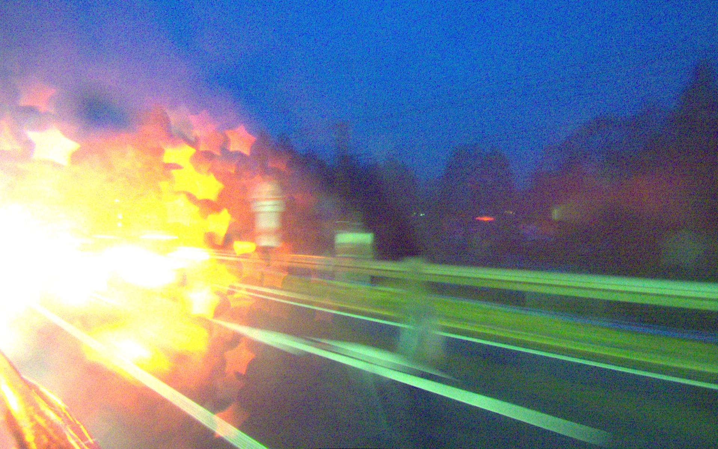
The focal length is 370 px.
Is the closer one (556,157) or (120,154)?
(556,157)

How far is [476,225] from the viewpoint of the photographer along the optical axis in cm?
2017

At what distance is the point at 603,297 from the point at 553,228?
4318 centimetres

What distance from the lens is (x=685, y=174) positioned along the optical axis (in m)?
36.1

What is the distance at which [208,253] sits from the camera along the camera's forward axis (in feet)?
24.8

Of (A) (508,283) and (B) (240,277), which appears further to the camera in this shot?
(B) (240,277)

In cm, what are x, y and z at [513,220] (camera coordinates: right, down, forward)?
(891, -13, 2076)

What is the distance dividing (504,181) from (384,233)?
8.27m

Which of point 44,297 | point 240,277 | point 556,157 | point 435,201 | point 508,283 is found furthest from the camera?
point 556,157

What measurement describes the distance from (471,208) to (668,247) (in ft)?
95.1

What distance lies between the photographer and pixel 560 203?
39202 mm

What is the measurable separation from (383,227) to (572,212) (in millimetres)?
25315

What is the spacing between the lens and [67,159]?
7511 centimetres

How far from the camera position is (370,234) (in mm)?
23952

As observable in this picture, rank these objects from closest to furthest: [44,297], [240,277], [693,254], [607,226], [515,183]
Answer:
[44,297] → [240,277] → [515,183] → [693,254] → [607,226]

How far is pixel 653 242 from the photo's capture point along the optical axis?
3718 centimetres

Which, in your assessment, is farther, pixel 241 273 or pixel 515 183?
pixel 515 183

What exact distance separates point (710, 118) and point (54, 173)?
333 ft

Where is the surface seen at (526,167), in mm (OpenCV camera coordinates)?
(8844, -2777, 19065)

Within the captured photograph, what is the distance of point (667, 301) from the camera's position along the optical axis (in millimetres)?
4362

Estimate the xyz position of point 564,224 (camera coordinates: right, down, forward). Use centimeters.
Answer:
(2308, 15, 4073)

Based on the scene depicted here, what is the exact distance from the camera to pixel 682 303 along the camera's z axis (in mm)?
4276

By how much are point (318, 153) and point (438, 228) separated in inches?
372
